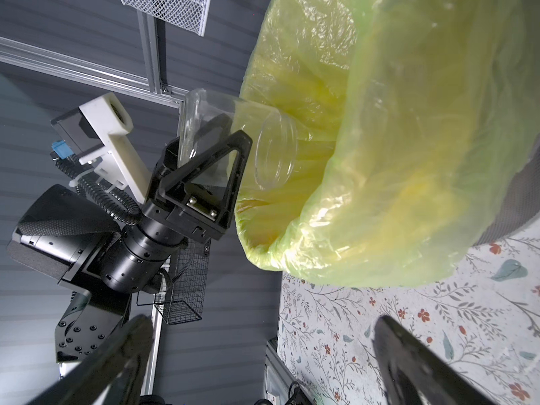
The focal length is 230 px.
Input: Tell me the distance between the camera and the surface at (331, 99). [m] Number only.
Output: 0.302
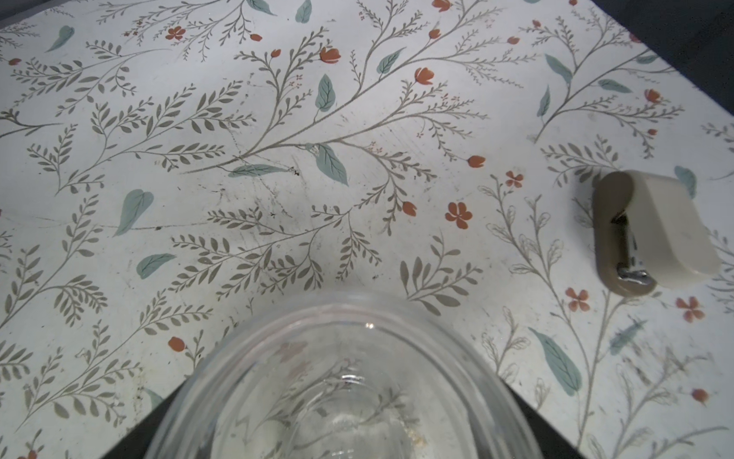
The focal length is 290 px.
Input: Tell me the distance between the camera and the surface at (88, 293). [m] Number only.
Output: 0.163
